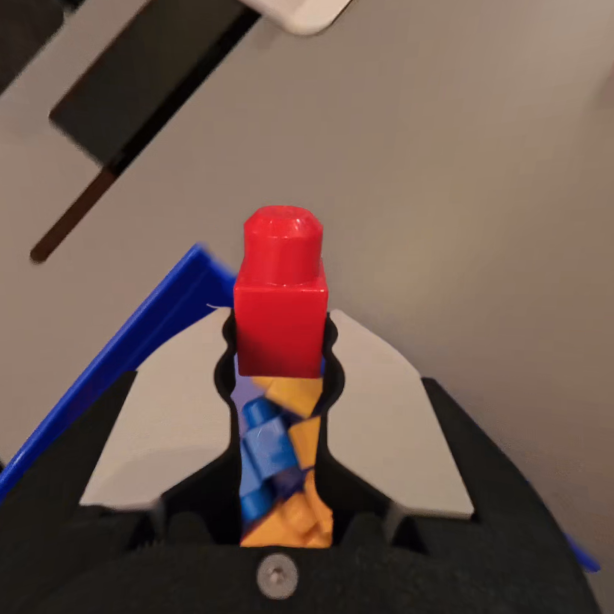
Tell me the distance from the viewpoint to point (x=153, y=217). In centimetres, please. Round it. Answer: Its depth is about 34 centimetres.
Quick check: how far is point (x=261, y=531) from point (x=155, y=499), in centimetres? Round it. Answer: My estimate is 22 centimetres.
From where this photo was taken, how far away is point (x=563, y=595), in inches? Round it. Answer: About 2 inches from the camera.
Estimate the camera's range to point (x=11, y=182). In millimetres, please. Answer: About 353 millimetres from the camera.
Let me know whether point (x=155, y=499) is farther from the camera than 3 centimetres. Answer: Yes
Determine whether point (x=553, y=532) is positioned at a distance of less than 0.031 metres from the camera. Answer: No
